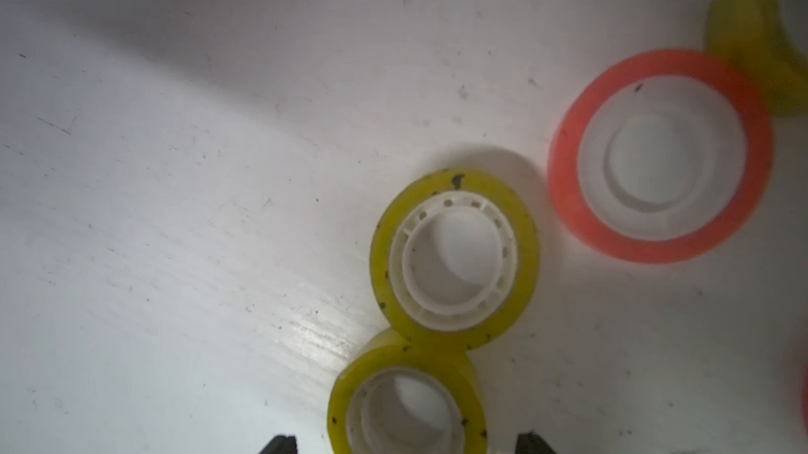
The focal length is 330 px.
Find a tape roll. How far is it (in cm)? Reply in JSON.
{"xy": [423, 426], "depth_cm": 11.4}
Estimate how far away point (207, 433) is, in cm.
13.2
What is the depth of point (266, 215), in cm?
11.8
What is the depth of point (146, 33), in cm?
11.9
